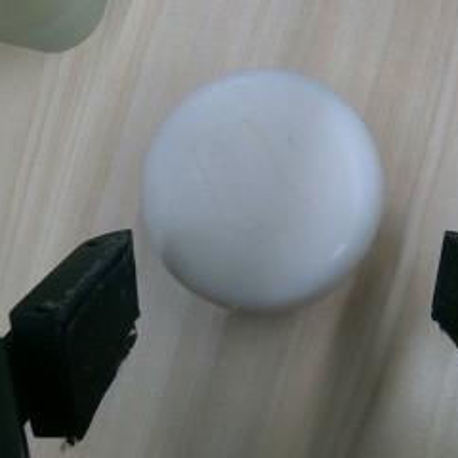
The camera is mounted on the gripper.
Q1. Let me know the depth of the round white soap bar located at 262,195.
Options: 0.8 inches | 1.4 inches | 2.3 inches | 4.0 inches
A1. 4.0 inches

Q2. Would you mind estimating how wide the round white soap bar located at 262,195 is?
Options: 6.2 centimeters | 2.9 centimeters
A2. 6.2 centimeters

